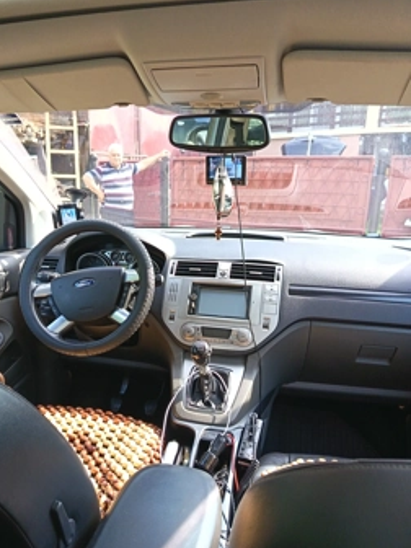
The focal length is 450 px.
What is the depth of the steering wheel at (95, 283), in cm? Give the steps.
Endpoints: (86, 220), (86, 357)
Actual size ≈ 38.4 cm
Apparent size = 357 - 220 = 137 px
Distance from the camera = focal length · actual size / apparent size = 450 · 38.4 / 137 = 126.1 cm
